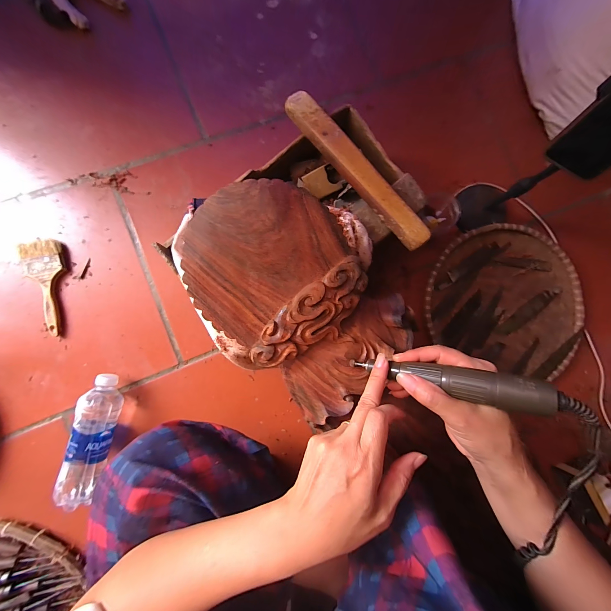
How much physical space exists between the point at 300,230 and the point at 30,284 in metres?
0.546

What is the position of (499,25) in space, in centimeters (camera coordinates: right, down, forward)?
(45.1, -65.2, 59.9)

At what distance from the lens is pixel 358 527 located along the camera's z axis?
199 millimetres

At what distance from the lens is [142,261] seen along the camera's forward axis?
0.505 metres

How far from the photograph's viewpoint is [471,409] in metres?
0.215

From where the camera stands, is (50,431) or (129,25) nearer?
(50,431)

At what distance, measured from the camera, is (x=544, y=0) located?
516 millimetres

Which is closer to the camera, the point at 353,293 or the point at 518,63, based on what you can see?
the point at 353,293

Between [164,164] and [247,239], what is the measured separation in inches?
16.15

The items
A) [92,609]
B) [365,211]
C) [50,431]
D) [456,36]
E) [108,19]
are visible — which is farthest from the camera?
[456,36]

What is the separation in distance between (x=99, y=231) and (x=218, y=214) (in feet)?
1.320

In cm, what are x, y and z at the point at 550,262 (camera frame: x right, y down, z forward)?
(52.4, -9.2, 55.0)

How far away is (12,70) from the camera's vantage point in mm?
499

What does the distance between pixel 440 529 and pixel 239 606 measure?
28.7 centimetres

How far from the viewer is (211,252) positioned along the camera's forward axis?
26.2cm

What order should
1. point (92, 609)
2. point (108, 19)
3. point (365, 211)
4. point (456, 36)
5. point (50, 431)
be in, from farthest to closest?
point (456, 36)
point (108, 19)
point (50, 431)
point (365, 211)
point (92, 609)

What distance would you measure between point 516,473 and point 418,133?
25.49 inches

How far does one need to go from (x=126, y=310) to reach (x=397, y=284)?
0.543m

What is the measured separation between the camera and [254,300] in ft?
0.895

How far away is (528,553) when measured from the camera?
225 mm

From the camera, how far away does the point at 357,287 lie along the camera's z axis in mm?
284

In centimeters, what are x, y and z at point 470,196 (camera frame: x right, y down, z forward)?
(35.2, -23.3, 54.9)

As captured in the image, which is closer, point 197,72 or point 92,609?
point 92,609
